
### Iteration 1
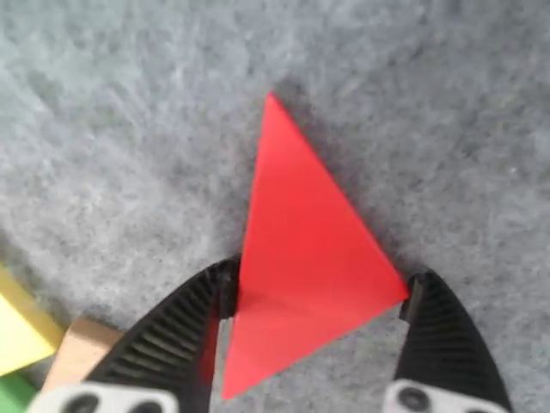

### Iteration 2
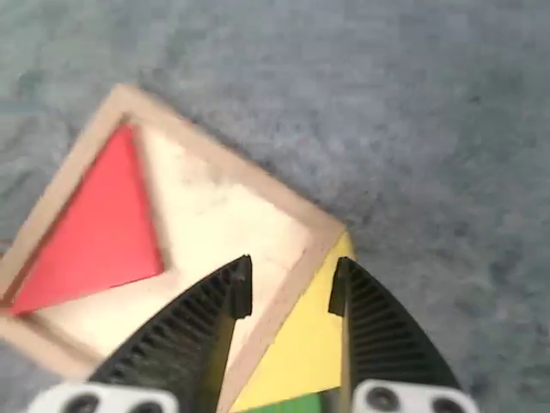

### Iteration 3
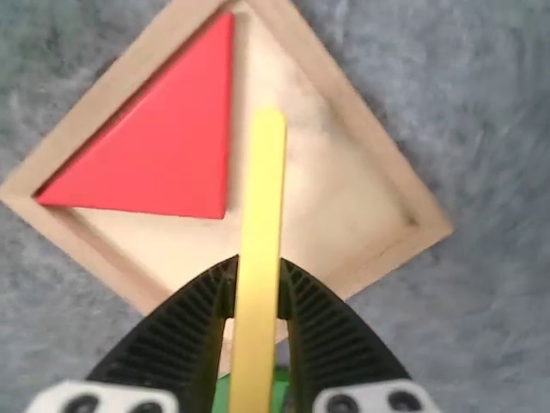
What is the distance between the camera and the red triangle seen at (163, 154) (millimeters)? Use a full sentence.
From the lens, the red triangle seen at (163, 154) is about 136 mm away.
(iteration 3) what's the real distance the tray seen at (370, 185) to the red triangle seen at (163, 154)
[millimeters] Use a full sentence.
The tray seen at (370, 185) and the red triangle seen at (163, 154) sit about 76 mm from each other.
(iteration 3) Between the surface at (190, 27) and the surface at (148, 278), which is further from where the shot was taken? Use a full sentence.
As for the surface at (148, 278) and the surface at (190, 27), the farther away is the surface at (148, 278).
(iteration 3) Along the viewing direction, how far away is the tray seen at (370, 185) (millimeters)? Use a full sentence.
The camera sees the tray seen at (370, 185) at a depth of 148 mm.
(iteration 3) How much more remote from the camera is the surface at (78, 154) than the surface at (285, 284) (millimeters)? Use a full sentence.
Along the viewing axis, the surface at (78, 154) lies beyond the surface at (285, 284) by 26 mm.
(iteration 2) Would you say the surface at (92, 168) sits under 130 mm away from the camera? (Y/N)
N
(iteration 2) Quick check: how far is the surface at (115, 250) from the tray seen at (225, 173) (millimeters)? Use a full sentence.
Going straight from the surface at (115, 250) to the tray seen at (225, 173) covers 61 mm.
